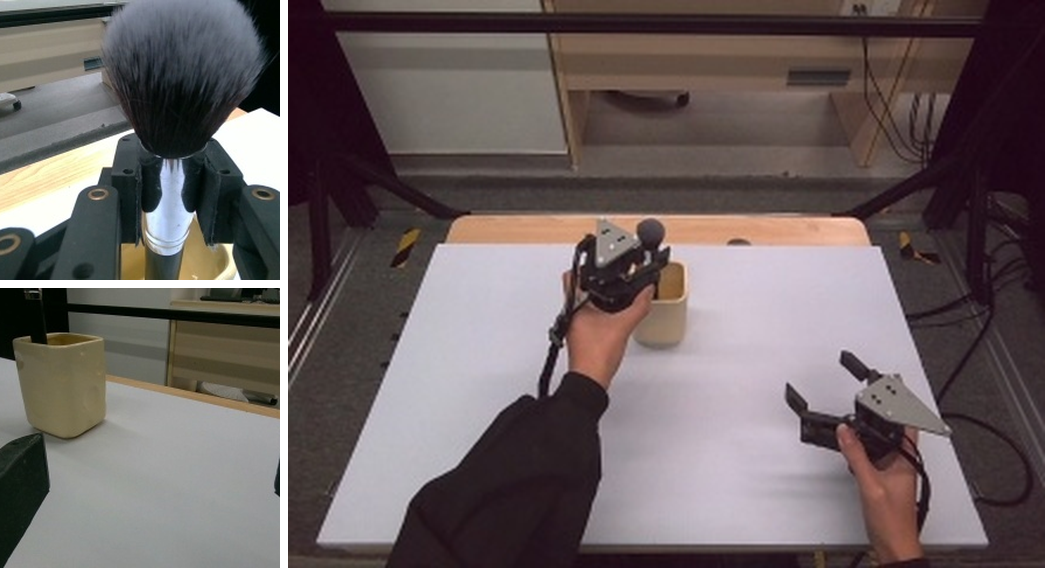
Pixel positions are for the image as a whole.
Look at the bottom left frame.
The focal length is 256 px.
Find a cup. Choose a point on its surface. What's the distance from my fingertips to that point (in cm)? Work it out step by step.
Where the fingertips would meet: pixel (160, 442), depth ≈ 11.2 cm
Cup: pixel (62, 384), depth ≈ 26.6 cm
Ahead = object depth − fingertip depth = 26.6 − 11.2 = 15.4 cm
Right of the fingertips ≈ -8.9 cm
Down from the fingertips ≈ -5.1 cm
Total distance = √(ahead² + right² + down²) = √(15.4² + (-8.9)² + (-5.1)²) = 18.5 cm
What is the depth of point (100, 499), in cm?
21.7
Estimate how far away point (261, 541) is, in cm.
18.3
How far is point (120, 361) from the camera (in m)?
1.69
